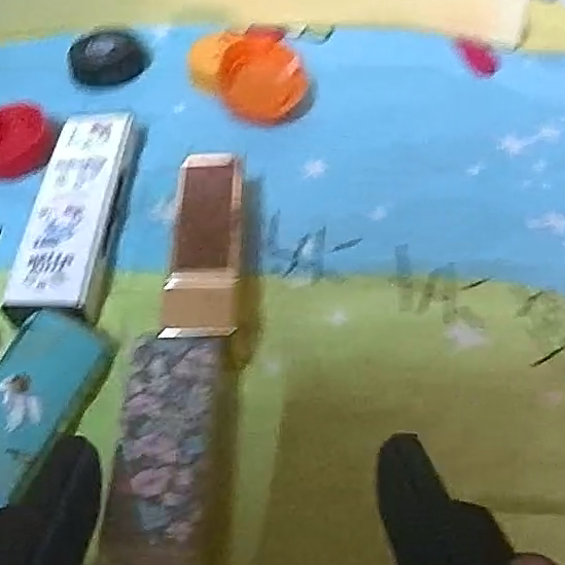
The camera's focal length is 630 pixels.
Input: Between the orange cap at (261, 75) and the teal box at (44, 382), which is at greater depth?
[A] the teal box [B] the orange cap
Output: [B]
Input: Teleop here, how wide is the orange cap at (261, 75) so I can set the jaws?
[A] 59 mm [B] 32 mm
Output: [B]
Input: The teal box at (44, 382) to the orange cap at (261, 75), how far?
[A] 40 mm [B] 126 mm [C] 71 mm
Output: [B]
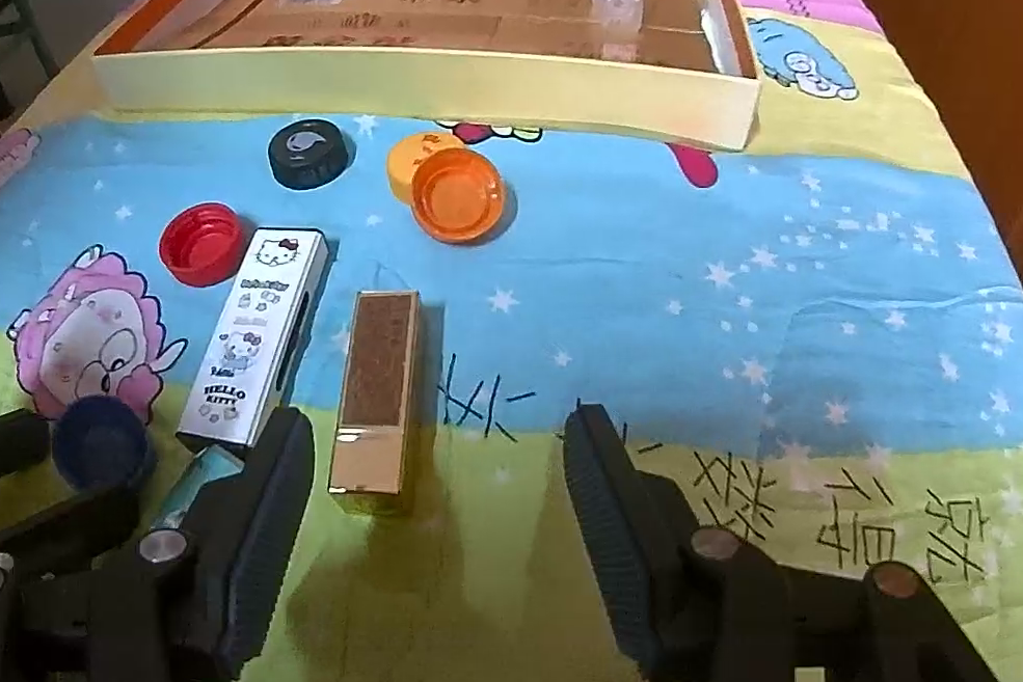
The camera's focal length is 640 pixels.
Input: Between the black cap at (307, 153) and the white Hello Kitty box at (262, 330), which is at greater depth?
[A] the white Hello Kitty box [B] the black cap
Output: [B]
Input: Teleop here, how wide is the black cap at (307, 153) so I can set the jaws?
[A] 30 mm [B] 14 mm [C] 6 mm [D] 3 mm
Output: [A]
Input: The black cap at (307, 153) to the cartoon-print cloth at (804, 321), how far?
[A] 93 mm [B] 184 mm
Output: [B]
